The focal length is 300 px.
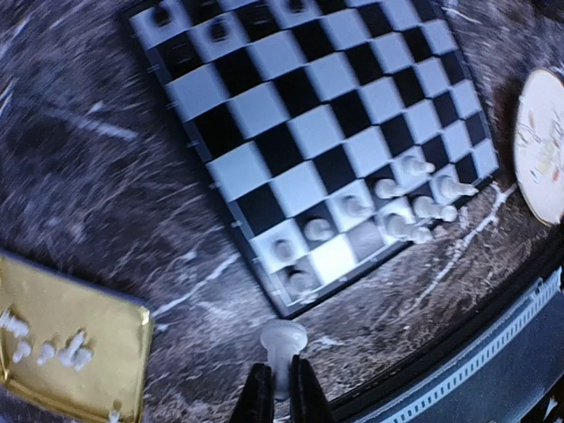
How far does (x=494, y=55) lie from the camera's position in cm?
25.3

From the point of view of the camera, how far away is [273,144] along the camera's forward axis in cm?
21.1

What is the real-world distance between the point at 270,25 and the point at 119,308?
0.255 metres

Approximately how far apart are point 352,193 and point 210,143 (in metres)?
0.113

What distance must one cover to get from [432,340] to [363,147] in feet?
0.791

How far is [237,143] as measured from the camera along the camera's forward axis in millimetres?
206

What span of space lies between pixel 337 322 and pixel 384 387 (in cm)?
12.7

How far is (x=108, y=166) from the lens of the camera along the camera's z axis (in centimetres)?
20.6

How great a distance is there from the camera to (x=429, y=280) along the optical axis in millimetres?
279

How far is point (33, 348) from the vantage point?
0.698 feet

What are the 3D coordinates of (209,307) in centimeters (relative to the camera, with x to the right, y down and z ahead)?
(-5.4, 8.0, 24.0)

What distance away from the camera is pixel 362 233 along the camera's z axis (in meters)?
0.236

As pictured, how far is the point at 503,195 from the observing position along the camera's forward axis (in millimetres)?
284

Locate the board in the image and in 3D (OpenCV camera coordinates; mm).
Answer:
[317, 141], at (32, -52, 216)

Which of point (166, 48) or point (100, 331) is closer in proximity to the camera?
point (166, 48)

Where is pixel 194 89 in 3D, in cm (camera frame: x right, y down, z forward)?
(-5.6, -8.5, 19.4)

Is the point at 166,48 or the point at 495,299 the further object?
the point at 495,299

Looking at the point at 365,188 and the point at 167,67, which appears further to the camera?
the point at 365,188

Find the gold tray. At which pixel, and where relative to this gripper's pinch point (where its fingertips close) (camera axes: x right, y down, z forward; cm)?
[62,344], offset (-20.3, 7.0, 12.6)
